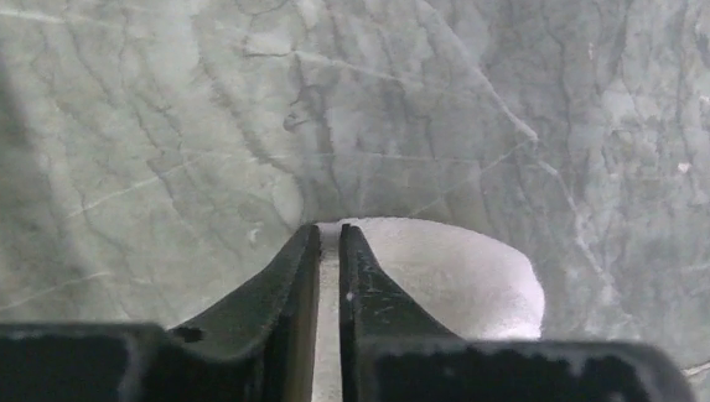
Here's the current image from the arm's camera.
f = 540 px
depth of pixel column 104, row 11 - 11.8 cm
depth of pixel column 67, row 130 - 12.5 cm
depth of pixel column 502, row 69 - 14.9 cm
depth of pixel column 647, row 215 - 18.4 cm
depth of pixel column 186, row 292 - 14.9 cm
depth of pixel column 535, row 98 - 15.5 cm
